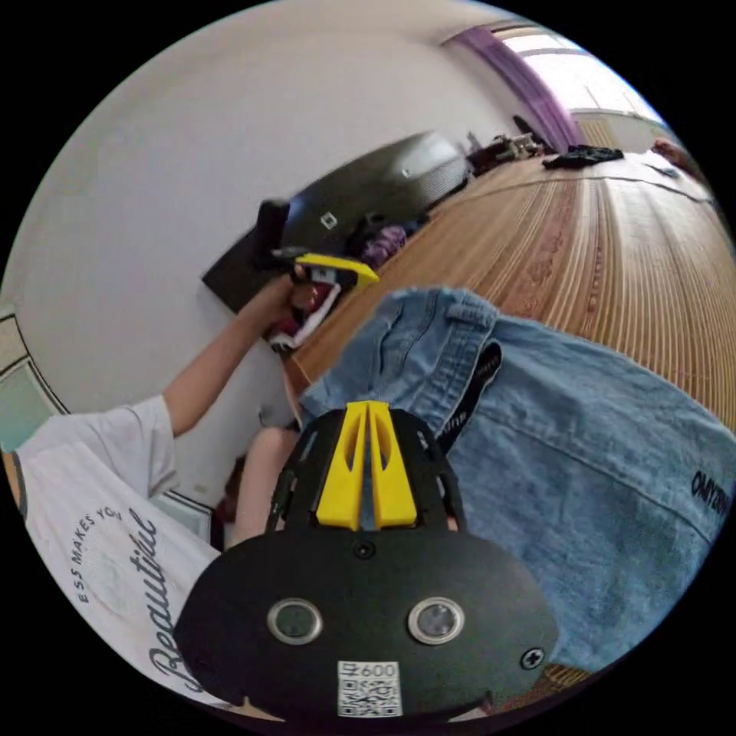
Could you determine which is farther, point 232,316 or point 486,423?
point 232,316

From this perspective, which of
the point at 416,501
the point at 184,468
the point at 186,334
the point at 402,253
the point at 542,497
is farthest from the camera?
the point at 184,468

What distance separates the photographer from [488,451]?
0.165 metres

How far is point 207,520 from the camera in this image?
1394 millimetres

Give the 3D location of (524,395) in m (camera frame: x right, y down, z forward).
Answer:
(0.147, 0.015, 0.167)

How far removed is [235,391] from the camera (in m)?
1.244

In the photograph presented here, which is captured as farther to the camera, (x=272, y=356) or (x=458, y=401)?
(x=272, y=356)

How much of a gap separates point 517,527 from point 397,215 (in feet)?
4.919

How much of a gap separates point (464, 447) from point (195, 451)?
175.9cm

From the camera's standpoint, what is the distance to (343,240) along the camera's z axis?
106.9cm

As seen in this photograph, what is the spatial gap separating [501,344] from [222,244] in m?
1.346

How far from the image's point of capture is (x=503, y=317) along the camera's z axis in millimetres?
233

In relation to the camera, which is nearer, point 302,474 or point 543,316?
point 302,474

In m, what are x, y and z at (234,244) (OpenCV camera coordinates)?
(-0.680, -0.710, 0.902)

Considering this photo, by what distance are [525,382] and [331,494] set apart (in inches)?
7.72

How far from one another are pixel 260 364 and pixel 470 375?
4.238 feet

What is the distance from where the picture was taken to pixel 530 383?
0.547ft

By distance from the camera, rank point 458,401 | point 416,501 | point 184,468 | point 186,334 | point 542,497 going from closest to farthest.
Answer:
point 416,501
point 542,497
point 458,401
point 186,334
point 184,468

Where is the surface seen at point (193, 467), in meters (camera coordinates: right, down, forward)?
(-1.313, 0.684, 1.291)

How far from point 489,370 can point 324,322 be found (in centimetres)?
66.5

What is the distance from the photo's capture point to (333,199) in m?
0.982

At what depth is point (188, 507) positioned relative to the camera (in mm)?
1323

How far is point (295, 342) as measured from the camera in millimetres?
747
